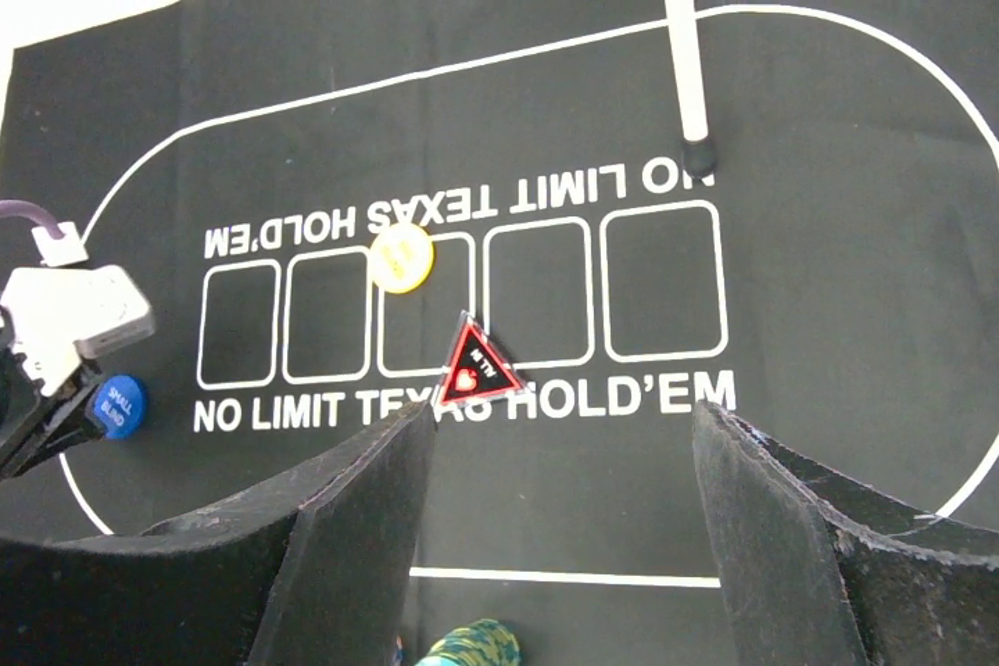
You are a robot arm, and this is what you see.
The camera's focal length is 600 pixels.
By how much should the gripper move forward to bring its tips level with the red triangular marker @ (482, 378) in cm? 16.0 cm
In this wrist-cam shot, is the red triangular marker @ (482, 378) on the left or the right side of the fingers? left
